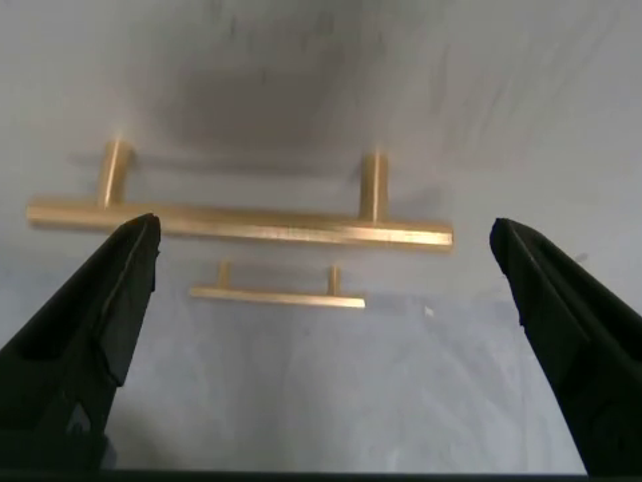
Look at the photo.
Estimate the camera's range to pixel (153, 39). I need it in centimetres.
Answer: ~11.8 centimetres
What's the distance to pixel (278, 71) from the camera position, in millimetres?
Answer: ~130 millimetres
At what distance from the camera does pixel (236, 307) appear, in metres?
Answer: ~0.576 metres
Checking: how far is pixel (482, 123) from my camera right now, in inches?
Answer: ~6.1 inches
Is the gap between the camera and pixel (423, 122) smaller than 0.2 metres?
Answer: yes
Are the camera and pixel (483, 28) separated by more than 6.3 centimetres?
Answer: yes
